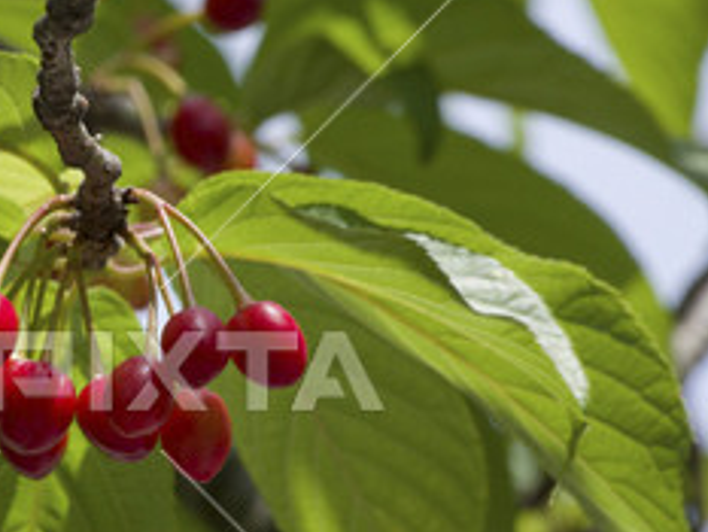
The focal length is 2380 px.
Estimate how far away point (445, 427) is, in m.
0.391
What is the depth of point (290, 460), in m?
0.400
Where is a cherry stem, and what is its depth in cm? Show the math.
Position in the image: (89, 317)
Edge pixels: (74, 250), (95, 375)
Apparent span = sqrt((95 - 74)^2 + (375 - 250)^2) = 127 px
Actual span ≈ 2.0 cm
Depth = focal length * actual span / apparent span = 2380 * 2.0 / 127 = 37.5 cm
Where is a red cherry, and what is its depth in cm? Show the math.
Position in the image: (199, 433)
Edge pixels: (195, 390), (199, 481)
Apparent span = sqrt((199 - 195)^2 + (481 - 390)^2) = 91 px
Actual span ≈ 1.4 cm
Depth = focal length * actual span / apparent span = 2380 * 1.4 / 91 = 36.6 cm
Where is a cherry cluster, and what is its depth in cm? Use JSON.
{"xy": [132, 384], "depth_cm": 34.6}
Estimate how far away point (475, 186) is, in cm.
47.3
